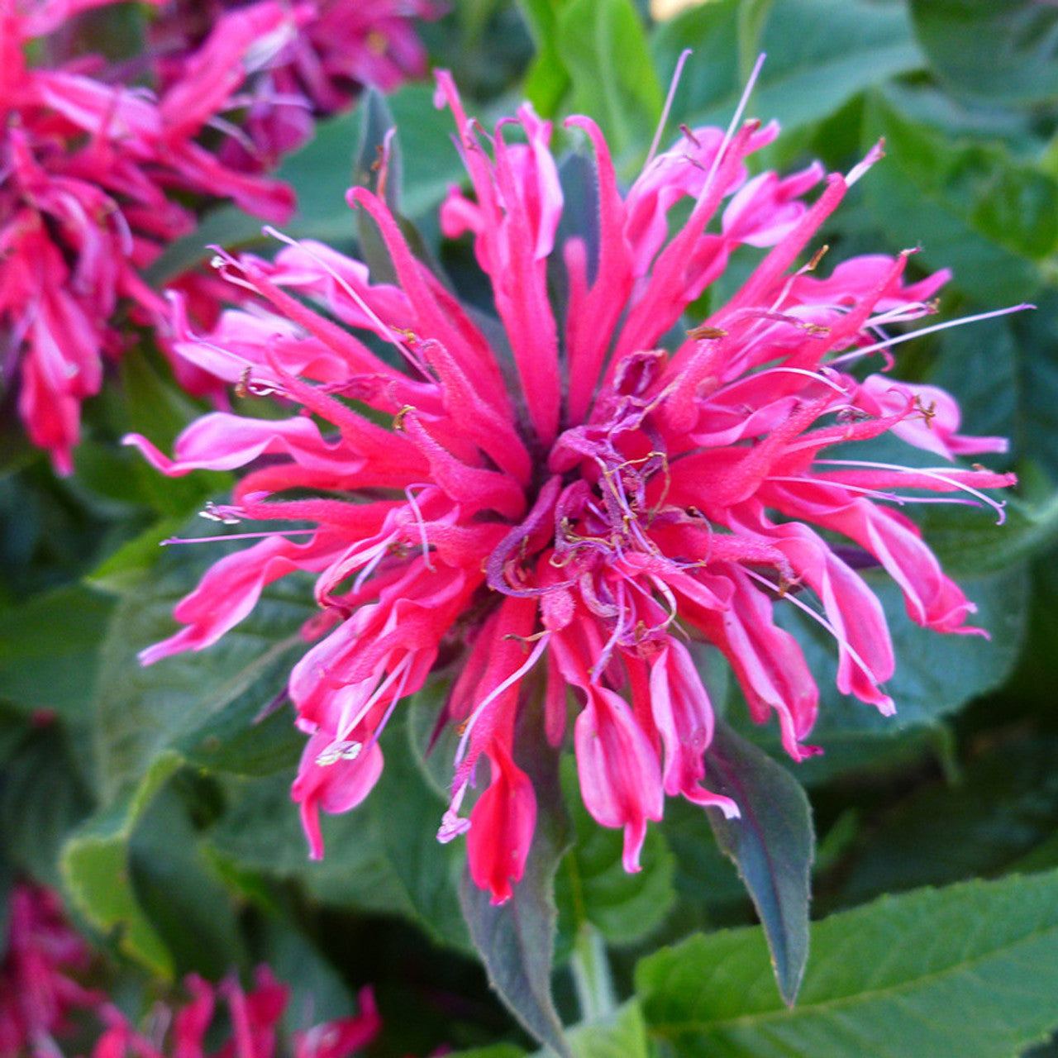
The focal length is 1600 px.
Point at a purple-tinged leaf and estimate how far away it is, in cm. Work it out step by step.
Location: (766, 845)
Edge pixels: (720, 721), (792, 1004)
Span in the image = sqrt((792 - 720)^2 + (1004 - 721)^2) = 292 px
Actual span: about 2.1 cm
Distance = focal length * actual span / span in the image = 1600 * 2.1 / 292 = 11.5 cm
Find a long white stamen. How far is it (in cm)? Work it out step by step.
Location: (928, 331)
Edge pixels: (828, 361), (1034, 306)
Span in the image = sqrt((1034 - 828)^2 + (361 - 306)^2) = 213 px
Actual span: about 1.6 cm
Distance = focal length * actual span / span in the image = 1600 * 1.6 / 213 = 12.0 cm
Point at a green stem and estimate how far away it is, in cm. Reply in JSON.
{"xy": [593, 975], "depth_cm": 14.6}
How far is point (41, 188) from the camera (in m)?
0.151
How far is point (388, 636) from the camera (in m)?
0.115
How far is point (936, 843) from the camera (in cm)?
18.0
